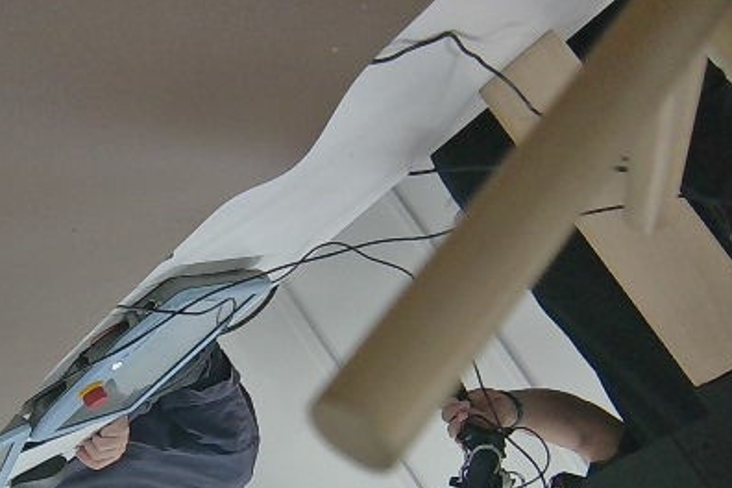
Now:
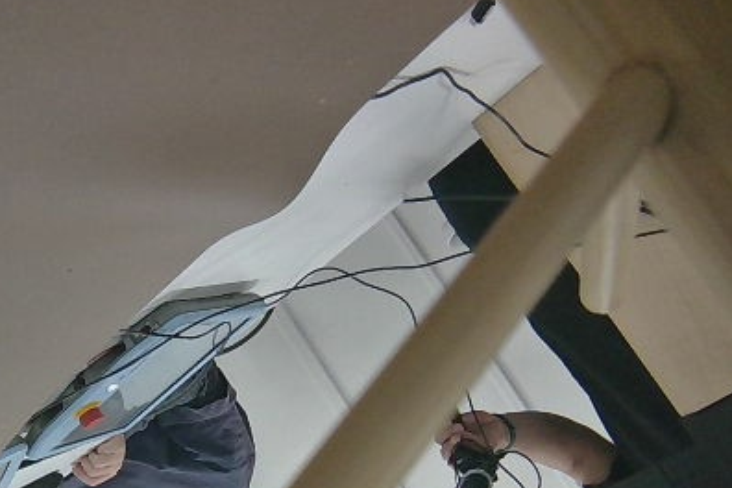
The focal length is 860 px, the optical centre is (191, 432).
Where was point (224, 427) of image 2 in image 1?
[227, 410]
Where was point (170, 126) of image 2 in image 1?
[178, 71]
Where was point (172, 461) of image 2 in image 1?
[175, 443]
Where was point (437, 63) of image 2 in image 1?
[443, 26]
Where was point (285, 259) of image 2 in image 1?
[289, 234]
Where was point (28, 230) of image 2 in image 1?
[30, 183]
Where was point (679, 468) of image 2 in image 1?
[692, 439]
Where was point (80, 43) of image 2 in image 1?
out of view
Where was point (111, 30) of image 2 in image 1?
out of view
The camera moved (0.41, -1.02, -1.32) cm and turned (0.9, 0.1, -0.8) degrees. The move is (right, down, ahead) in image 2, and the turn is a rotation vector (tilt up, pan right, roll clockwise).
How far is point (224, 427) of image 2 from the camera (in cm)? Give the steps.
In image 1: (227, 410)
Lens distortion: small
With the camera's turn undone = (227, 410) rotated by (-0.9, -0.1, 0.8) degrees = (226, 424)
Disparity in y = 424 - 427 = -3 px, too small to triangulate
Estimated depth ~ 168.3 cm
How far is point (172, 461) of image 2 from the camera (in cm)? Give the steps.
In image 1: (175, 443)
Lens distortion: small
With the camera's turn undone = (175, 443) rotated by (-0.9, -0.1, 0.8) degrees = (173, 456)
Disparity in y = 456 - 461 = -5 px, too small to triangulate
Estimated depth ~ 167.7 cm
